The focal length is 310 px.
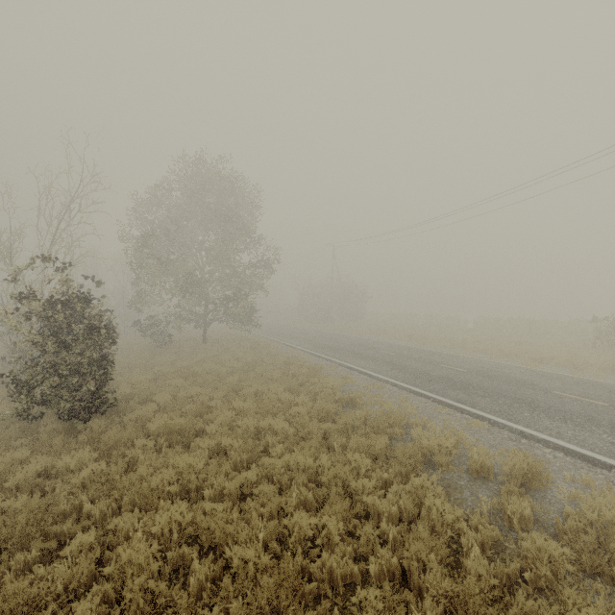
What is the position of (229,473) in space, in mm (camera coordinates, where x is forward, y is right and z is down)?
(6621, -1686, 3569)

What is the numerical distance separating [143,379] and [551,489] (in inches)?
548

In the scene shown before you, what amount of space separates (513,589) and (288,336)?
25392mm

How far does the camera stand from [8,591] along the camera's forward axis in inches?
137

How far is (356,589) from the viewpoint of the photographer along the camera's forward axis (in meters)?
4.11

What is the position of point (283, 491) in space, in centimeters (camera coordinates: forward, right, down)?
(625, -48, 374)

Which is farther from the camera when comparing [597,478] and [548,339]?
[548,339]

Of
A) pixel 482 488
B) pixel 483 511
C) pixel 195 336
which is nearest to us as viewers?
pixel 483 511

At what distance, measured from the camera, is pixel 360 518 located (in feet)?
17.8

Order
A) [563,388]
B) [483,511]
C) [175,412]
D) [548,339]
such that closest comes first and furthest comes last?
[483,511] < [175,412] < [563,388] < [548,339]

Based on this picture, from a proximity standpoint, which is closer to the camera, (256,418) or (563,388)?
(256,418)

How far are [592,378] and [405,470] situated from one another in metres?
12.6

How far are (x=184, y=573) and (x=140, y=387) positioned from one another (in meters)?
8.70

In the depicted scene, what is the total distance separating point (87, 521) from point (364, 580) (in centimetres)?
448

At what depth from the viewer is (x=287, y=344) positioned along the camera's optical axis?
24.7 meters

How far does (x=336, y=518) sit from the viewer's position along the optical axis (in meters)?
4.80

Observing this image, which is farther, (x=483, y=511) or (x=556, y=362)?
(x=556, y=362)

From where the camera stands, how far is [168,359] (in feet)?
59.4

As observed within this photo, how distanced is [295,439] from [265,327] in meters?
31.9

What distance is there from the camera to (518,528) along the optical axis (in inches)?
183

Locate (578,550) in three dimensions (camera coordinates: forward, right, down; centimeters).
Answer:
(404, 356, 318)

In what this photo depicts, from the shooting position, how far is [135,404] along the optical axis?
10781 mm
